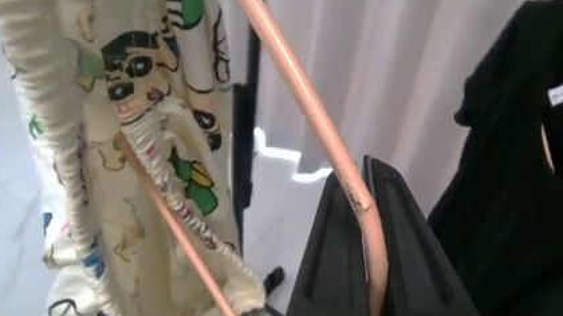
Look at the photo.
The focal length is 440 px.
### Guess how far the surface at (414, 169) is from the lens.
The camera is separated from the surface at (414, 169) by 1.22 m.

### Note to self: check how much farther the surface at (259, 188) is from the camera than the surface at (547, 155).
Along the optical axis, the surface at (259, 188) lies beyond the surface at (547, 155) by 1.14 m.

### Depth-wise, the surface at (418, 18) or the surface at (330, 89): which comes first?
Depth-wise, of the surface at (418, 18) and the surface at (330, 89), the nearer is the surface at (418, 18).

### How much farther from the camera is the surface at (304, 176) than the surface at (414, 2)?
Behind the surface at (414, 2), at a greater camera distance, sits the surface at (304, 176), by 0.59 m.

